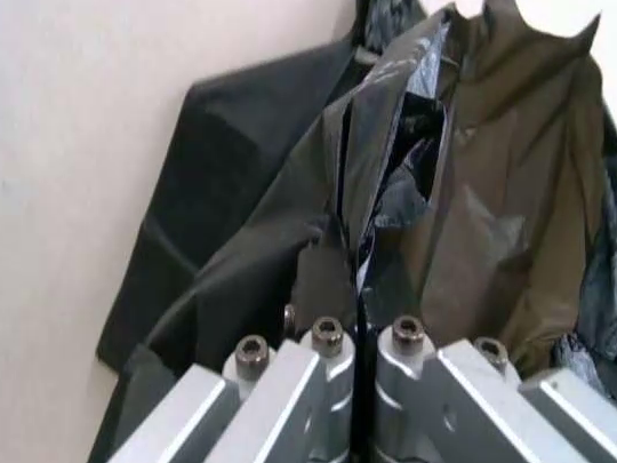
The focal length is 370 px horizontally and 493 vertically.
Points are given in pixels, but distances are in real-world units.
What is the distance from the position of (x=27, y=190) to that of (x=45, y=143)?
39 mm

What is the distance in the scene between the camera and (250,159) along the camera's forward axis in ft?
1.221

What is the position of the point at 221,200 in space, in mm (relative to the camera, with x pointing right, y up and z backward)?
(-88, 23, -375)

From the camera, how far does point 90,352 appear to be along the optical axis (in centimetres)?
41.5

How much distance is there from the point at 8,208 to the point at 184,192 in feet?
0.536

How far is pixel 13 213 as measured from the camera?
353 mm

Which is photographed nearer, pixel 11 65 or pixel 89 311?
pixel 11 65

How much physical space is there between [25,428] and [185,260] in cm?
24.8

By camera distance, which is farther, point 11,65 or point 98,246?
point 98,246

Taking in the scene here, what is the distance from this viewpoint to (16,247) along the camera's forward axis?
362 mm

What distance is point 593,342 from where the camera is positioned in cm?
21.3

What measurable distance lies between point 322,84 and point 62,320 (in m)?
0.335

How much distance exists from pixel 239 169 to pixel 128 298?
15.7cm

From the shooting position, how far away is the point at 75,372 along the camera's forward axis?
1.369ft

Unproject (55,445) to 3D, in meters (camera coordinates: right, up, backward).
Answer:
(-0.301, -0.190, -0.435)

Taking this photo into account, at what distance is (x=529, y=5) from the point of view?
0.425 metres

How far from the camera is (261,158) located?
37.3cm

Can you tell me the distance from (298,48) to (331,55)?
3.7 centimetres

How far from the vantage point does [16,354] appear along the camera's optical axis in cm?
39.2

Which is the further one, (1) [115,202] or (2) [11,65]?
(1) [115,202]

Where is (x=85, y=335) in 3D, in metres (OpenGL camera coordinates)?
(-0.248, -0.087, -0.408)
